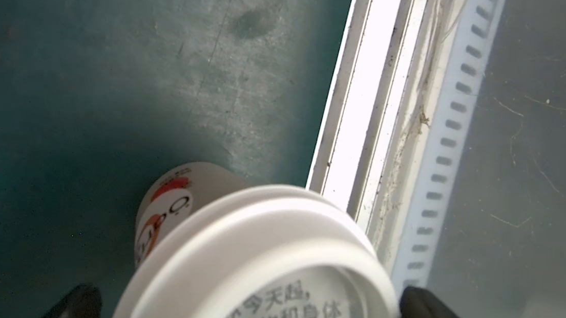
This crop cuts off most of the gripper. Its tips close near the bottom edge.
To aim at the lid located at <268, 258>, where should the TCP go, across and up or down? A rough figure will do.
Right: 0 centimeters; up: 4 centimeters
